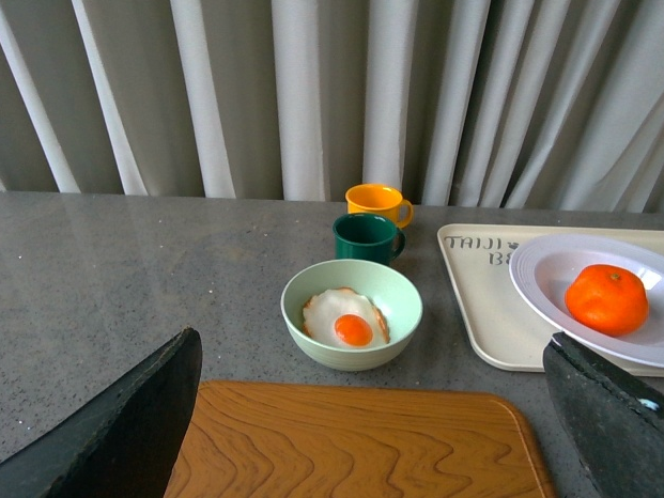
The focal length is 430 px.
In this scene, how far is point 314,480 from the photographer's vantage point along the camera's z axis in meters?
0.289

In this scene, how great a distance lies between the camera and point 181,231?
0.608 m

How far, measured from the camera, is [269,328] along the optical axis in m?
0.434

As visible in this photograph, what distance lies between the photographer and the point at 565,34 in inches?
21.35

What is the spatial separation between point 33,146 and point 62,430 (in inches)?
31.25

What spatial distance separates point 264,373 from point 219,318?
0.310 feet

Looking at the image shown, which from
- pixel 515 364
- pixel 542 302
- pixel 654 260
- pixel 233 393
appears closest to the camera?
pixel 233 393

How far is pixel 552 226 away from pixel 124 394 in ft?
2.172

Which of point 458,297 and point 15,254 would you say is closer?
point 458,297

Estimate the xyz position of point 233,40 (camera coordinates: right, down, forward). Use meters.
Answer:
(-0.132, -0.280, 0.572)

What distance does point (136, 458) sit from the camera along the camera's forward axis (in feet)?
0.239

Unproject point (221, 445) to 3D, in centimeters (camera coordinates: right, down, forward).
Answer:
(-8.1, 14.4, 31.0)

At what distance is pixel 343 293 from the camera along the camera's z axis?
0.439m

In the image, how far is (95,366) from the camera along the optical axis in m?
0.389

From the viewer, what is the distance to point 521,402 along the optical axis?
0.358m

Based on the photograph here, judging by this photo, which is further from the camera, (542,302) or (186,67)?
(186,67)

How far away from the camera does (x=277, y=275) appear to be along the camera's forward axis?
0.516m

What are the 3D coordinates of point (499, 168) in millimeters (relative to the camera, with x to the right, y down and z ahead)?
(251, -121, 639)

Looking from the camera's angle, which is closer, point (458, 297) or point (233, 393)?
point (233, 393)

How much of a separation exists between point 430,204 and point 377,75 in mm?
220

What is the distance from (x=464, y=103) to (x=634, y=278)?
30.7cm

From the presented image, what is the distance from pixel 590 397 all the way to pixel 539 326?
0.396 m

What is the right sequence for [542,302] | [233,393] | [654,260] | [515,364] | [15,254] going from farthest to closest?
[15,254], [654,260], [542,302], [515,364], [233,393]
